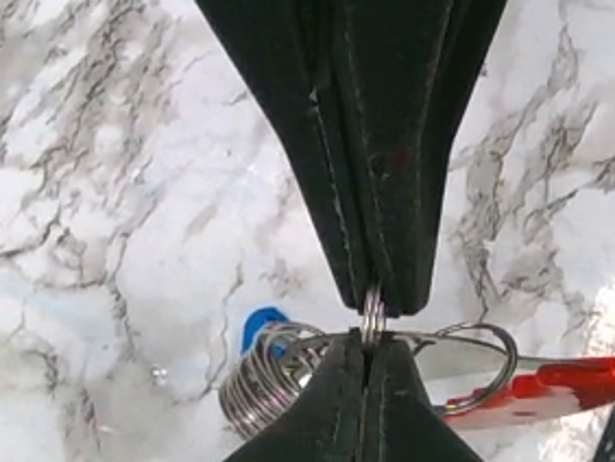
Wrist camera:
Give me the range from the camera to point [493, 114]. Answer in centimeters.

37.1 centimeters.

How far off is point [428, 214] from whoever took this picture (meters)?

0.133 meters.

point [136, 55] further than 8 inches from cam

Yes.

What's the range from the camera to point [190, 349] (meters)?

0.339 meters.

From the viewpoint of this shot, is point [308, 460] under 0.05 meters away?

No.

